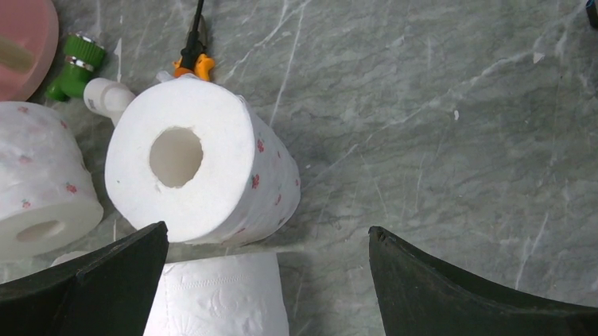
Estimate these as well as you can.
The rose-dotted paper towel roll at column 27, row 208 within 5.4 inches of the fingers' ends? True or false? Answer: False.
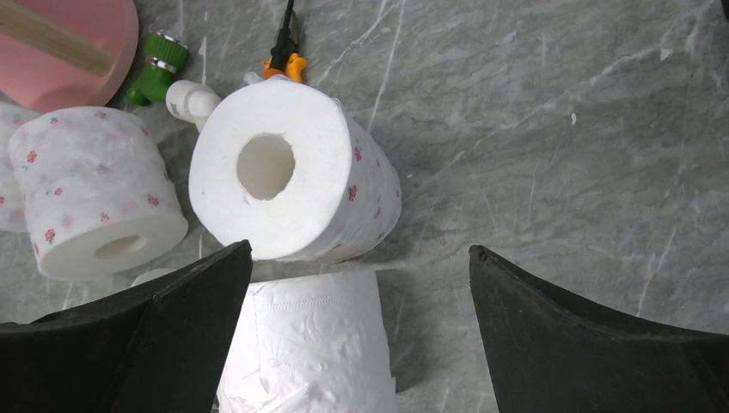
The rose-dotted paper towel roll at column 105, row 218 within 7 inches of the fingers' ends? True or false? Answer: False.
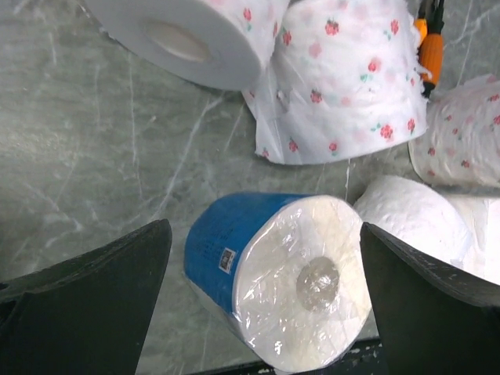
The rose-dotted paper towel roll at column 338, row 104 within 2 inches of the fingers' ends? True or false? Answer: False.
